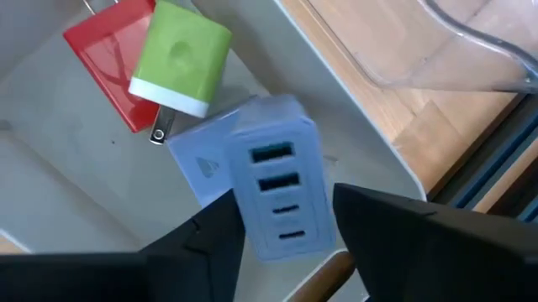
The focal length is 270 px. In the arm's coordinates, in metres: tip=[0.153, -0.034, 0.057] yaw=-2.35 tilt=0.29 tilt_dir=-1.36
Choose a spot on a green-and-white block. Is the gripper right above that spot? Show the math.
Green-and-white block: at (179, 57)
Spot straight below the gripper: (294, 196)
Error right in the picture ≈ -0.044 m
Error up in the picture ≈ 0.055 m
Picture right, in the arm's axes = (cos(yaw), sin(yaw)) = (cos(-2.35), sin(-2.35)) = (-0.703, -0.711)
Picture up, in the arm's axes = (-sin(yaw), cos(yaw)) = (0.711, -0.703)
Move = error right × picture right + error up × picture up = -0.044 × (-0.703, -0.711) + 0.055 × (0.711, -0.703) = (0.070, -0.007) m
Target = tip + move = (0.153, -0.034) + (0.070, -0.007) = (0.223, -0.041) m
Length of the move = √(0.070² + (-0.007)²) = 0.070 m
Lined up (within 0.02 m)? 0.070 ≥ 0.02, so no
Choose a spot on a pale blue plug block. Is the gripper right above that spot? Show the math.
Pale blue plug block: at (277, 189)
Spot straight below the gripper: (294, 196)
Error right in the picture ≈ -0.012 m
Error up in the picture ≈ 0.009 m
Picture right, in the arm's axes = (cos(yaw), sin(yaw)) = (cos(-2.35), sin(-2.35)) = (-0.703, -0.711)
Picture up, in the arm's axes = (-sin(yaw), cos(yaw)) = (0.711, -0.703)
Move = error right × picture right + error up × picture up = -0.012 × (-0.703, -0.711) + 0.009 × (0.711, -0.703) = (0.015, 0.002) m
Target = tip + move = (0.153, -0.034) + (0.015, 0.002) = (0.168, -0.032) m
Length of the move = √(0.015² + 0.002²) = 0.015 m
Lined up (within 0.02 m)? 0.015 < 0.02, so yes
